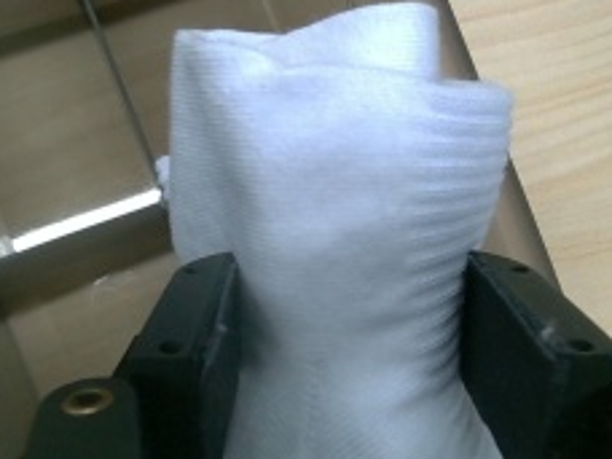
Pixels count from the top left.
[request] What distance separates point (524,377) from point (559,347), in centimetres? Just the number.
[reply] 0.8
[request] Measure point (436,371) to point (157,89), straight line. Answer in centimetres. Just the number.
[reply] 13.8
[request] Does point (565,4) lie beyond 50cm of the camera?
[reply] nope
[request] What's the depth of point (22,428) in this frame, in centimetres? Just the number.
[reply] 15.1
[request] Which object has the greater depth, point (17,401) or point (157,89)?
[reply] point (157,89)
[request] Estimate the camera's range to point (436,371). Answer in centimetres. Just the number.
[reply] 9.3
